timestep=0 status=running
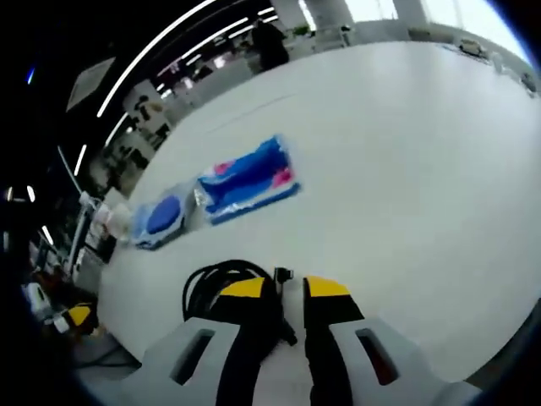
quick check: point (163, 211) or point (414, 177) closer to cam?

Point (414, 177).

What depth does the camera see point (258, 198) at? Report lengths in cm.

20.6 cm.

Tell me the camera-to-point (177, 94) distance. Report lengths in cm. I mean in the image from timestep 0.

282.6 cm.

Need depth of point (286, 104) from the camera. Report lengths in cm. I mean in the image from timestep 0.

36.4 cm.

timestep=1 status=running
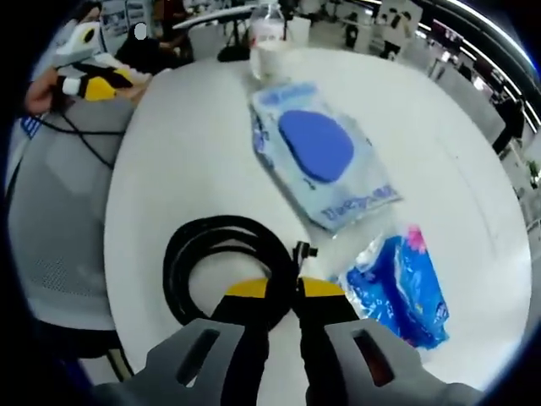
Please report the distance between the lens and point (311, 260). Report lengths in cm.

14.0 cm.

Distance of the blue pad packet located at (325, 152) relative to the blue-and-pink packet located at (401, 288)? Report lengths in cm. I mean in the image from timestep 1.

14.8 cm.

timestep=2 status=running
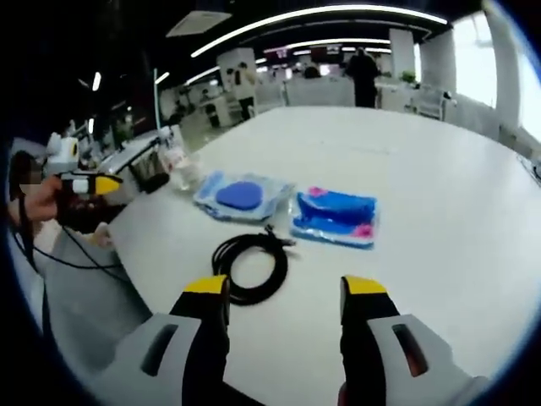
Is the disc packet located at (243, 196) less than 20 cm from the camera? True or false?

False.

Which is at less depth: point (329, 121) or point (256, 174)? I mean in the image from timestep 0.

Point (256, 174).

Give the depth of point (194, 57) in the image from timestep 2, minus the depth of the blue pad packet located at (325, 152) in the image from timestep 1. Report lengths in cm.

305.0 cm.

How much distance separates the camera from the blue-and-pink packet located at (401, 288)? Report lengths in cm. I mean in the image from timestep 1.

10.3 cm.

